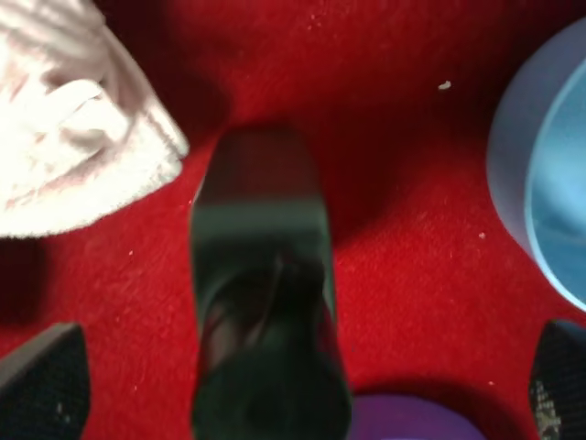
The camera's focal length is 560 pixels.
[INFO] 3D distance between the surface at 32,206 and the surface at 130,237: 6.4 centimeters
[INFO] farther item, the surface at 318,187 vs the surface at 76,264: the surface at 76,264
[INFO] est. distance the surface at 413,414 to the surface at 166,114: 17.3 centimeters
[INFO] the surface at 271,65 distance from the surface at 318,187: 9.0 centimeters
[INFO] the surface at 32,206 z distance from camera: 17.9 centimeters
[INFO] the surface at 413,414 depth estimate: 25.7 centimeters
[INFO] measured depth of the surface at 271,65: 21.9 centimeters
